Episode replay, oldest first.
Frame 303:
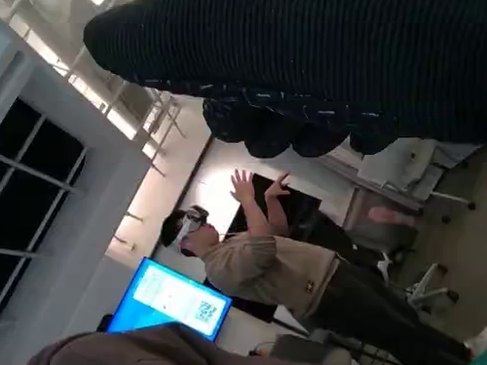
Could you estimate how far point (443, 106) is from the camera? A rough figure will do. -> About 65 mm.
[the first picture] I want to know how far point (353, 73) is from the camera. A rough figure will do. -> It's roughly 71 mm from the lens.
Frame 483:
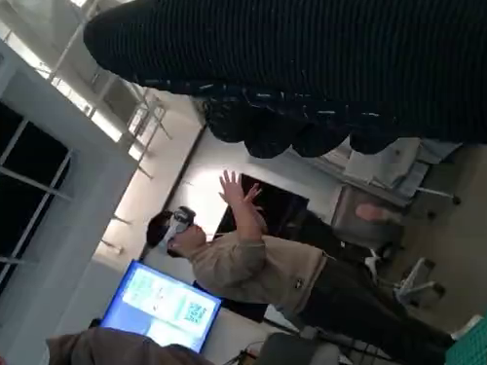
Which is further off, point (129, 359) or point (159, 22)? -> Point (129, 359) is further away.
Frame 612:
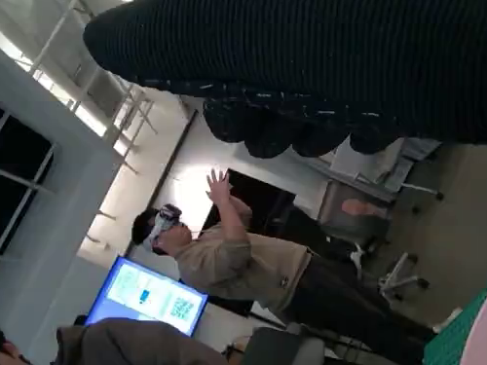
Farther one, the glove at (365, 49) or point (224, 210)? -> Point (224, 210) is further away.
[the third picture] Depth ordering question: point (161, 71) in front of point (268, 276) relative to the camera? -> yep
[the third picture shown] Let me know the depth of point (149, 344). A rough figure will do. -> Depth: 729 mm.
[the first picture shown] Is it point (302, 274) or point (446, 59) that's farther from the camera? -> Point (302, 274), by depth.
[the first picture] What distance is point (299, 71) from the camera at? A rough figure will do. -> The camera is 76 mm from point (299, 71).
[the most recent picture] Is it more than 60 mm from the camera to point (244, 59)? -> yep
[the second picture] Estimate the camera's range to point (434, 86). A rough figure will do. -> Looks like 64 mm.
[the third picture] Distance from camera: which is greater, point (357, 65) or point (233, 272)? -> That would be point (233, 272).
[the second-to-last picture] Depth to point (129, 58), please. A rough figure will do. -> That's 88 mm.
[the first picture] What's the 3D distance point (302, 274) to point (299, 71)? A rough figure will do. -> Somewhere around 1198 mm.
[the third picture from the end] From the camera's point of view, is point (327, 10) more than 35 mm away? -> yep
